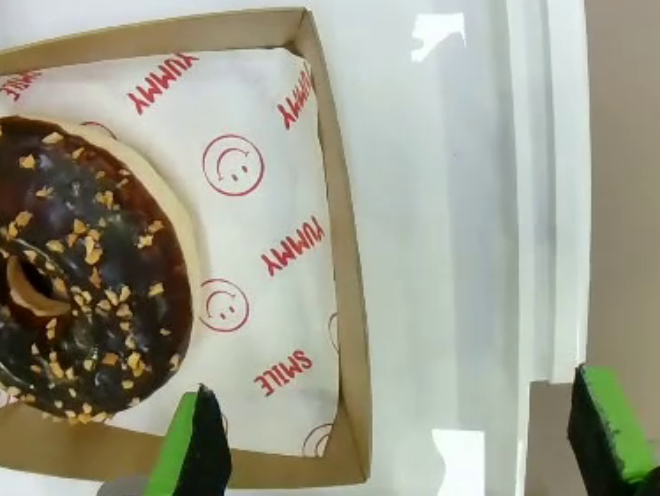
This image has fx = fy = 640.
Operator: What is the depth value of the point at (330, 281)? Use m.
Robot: 0.188 metres.
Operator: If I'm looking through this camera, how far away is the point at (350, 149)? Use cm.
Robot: 17.4 centimetres.
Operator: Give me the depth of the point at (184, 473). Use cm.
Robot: 11.4 centimetres.
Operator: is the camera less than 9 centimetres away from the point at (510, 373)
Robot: No.
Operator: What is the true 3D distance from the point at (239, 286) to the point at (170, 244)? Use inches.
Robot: 1.5 inches.
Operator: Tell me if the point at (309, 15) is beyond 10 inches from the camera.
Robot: No.
